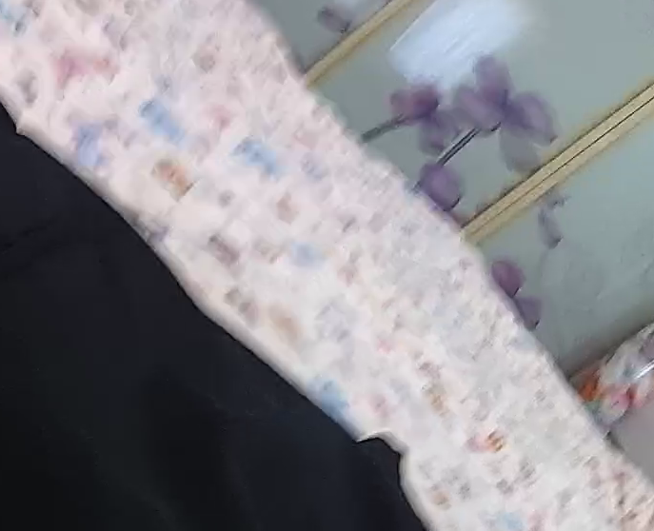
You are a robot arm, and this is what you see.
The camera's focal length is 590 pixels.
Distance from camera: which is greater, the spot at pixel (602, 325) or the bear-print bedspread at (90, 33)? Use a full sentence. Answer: Seen from the camera, of the spot at pixel (602, 325) and the bear-print bedspread at (90, 33) the further one is the spot at pixel (602, 325).
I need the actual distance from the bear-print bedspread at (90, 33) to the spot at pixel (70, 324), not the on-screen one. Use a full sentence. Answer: The actual distance between the bear-print bedspread at (90, 33) and the spot at pixel (70, 324) is close to 373 mm.
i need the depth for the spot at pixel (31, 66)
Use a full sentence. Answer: From the lens, the spot at pixel (31, 66) is about 344 mm away.
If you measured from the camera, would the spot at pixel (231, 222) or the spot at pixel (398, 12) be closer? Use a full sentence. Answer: Weighing the spot at pixel (231, 222) against the spot at pixel (398, 12) for camera distance, the nearer is the spot at pixel (231, 222).
